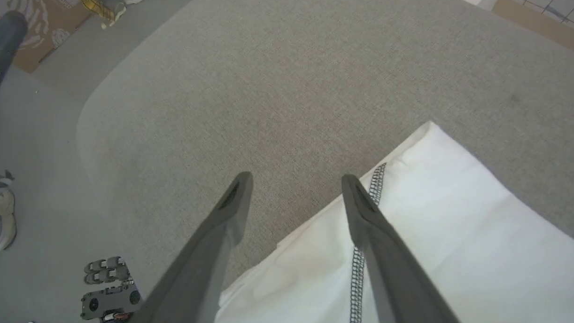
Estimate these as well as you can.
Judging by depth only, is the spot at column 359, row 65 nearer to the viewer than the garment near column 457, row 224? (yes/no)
no

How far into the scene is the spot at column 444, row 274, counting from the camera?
15.5cm

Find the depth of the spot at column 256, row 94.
25.1cm

